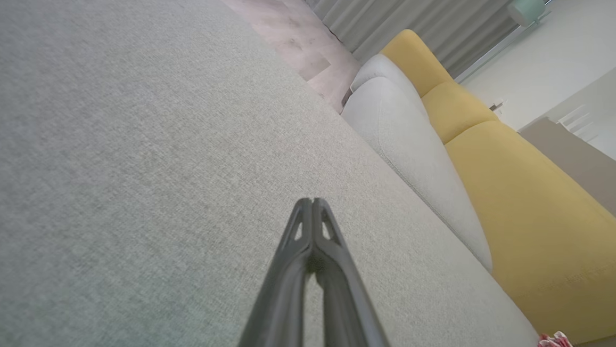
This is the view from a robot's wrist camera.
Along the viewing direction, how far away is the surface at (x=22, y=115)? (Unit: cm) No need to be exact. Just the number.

12

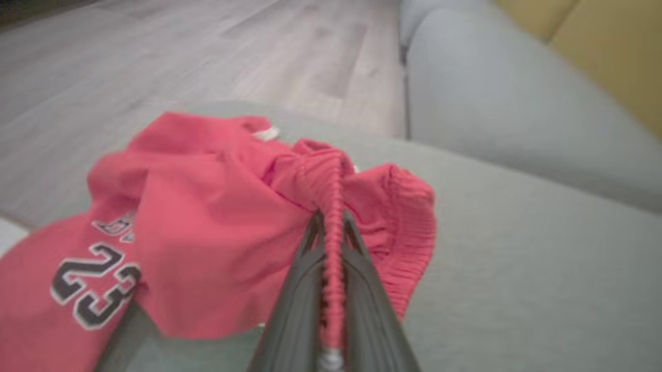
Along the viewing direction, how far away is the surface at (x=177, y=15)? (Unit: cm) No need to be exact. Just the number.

142

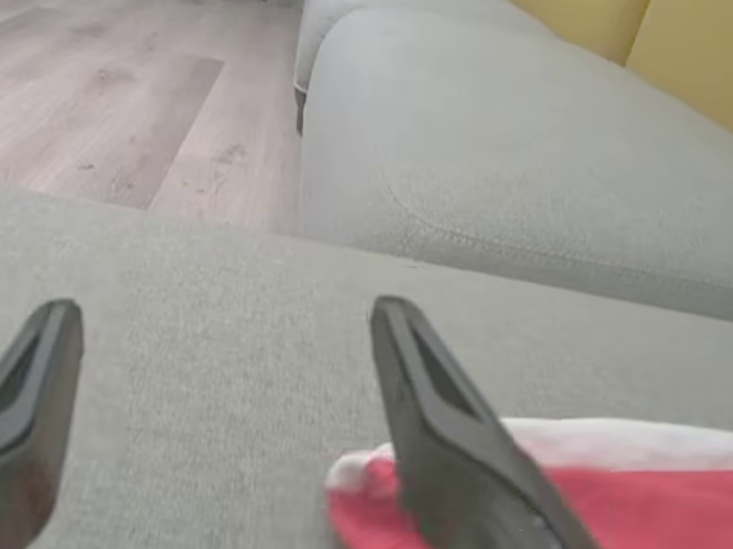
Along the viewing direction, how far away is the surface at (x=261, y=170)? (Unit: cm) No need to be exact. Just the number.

154

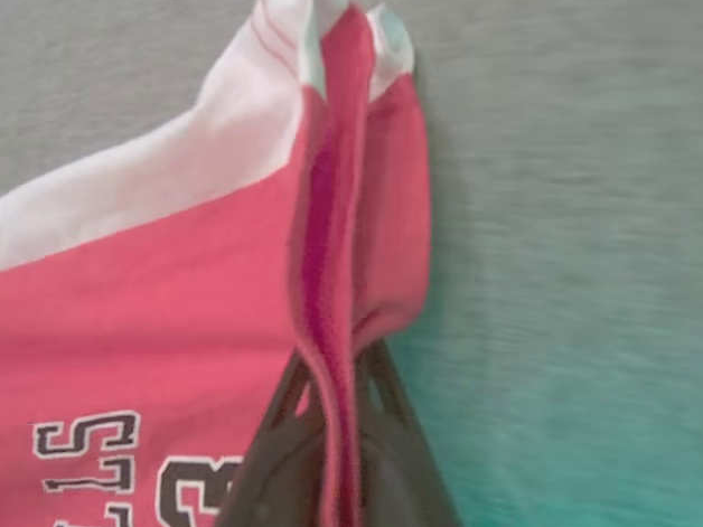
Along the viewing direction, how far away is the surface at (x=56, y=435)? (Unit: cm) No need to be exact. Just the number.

12

